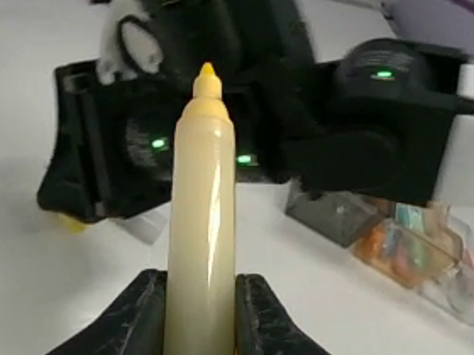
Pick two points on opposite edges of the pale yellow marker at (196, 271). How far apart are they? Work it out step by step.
Actual size ~ 1.3 cm
Edge pixels: (168, 271), (234, 271)
Apparent size = 234 - 168 = 66 px
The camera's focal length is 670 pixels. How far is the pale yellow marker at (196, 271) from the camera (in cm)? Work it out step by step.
Distance = focal length * actual size / apparent size = 670 * 1.3 / 66 = 13.2 cm
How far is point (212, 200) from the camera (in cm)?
14.2
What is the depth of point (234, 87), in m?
0.32
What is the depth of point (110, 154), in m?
0.39
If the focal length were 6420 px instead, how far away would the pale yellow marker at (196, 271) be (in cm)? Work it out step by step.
Distance = focal length * actual size / apparent size = 6420 * 1.3 / 66 = 126.5 cm
